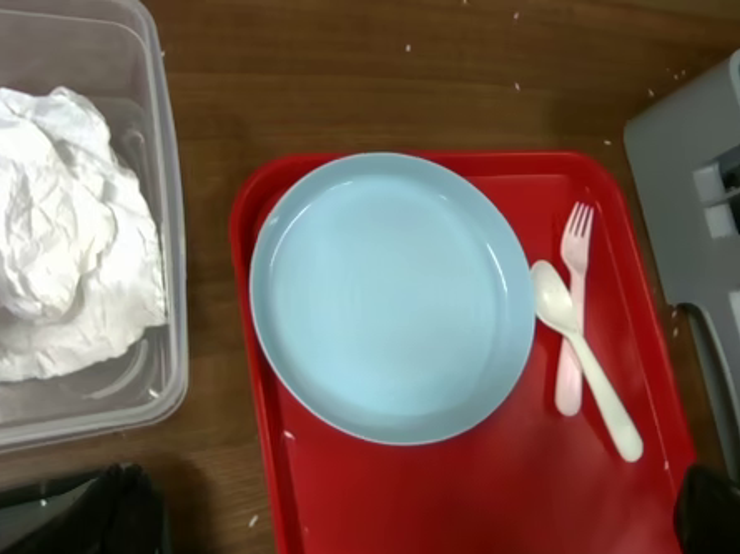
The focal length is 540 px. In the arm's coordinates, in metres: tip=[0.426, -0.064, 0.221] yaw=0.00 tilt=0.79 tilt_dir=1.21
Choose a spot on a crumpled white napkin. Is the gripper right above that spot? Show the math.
Crumpled white napkin: at (35, 198)
Going straight down, the gripper lands at: (280, 462)
Gap right in the picture ≈ -0.132 m
Gap up in the picture ≈ 0.127 m
Picture right, in the arm's axes = (cos(yaw), sin(yaw)) = (cos(0.00), sin(0.00)) = (1.000, 0.000)
Picture up, in the arm's axes = (-sin(yaw), cos(yaw)) = (0.000, 1.000)
Move = gap right · picture right + gap up · picture up = -0.132 · (1.000, 0.000) + 0.127 · (0.000, 1.000) = (-0.132, 0.127) m
Goal = tip + move = (0.426, -0.064) + (-0.132, 0.127) = (0.294, 0.063) m
Distance to move = √((-0.132)² + 0.127²) = 0.183 m
Lined up (within 0.02 m)? 0.183 ≥ 0.02, so no
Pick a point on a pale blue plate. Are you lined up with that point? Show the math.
Pale blue plate: at (389, 298)
Going straight down, the gripper lands at: (280, 462)
Gap right in the picture ≈ 0.062 m
Gap up in the picture ≈ 0.102 m
Picture right, in the arm's axes = (cos(yaw), sin(yaw)) = (cos(0.00), sin(0.00)) = (1.000, 0.000)
Picture up, in the arm's axes = (-sin(yaw), cos(yaw)) = (0.000, 1.000)
Move = gap right · picture right + gap up · picture up = 0.062 · (1.000, 0.000) + 0.102 · (0.000, 1.000) = (0.062, 0.102) m
Goal = tip + move = (0.426, -0.064) + (0.062, 0.102) = (0.488, 0.038) m
Distance to move = √(0.062² + 0.102²) = 0.119 m
Lined up (within 0.02 m)? 0.119 ≥ 0.02, so no
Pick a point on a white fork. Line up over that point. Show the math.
White fork: at (579, 233)
Going straight down, the gripper lands at: (280, 462)
Gap right in the picture ≈ 0.210 m
Gap up in the picture ≈ 0.168 m
Picture right, in the arm's axes = (cos(yaw), sin(yaw)) = (cos(0.00), sin(0.00)) = (1.000, 0.000)
Picture up, in the arm's axes = (-sin(yaw), cos(yaw)) = (0.000, 1.000)
Move = gap right · picture right + gap up · picture up = 0.210 · (1.000, 0.000) + 0.168 · (0.000, 1.000) = (0.210, 0.168) m
Goal = tip + move = (0.426, -0.064) + (0.210, 0.168) = (0.636, 0.104) m
Distance to move = √(0.210² + 0.168²) = 0.269 m
Lined up before moving (within 0.02 m)? 0.269 ≥ 0.02, so no
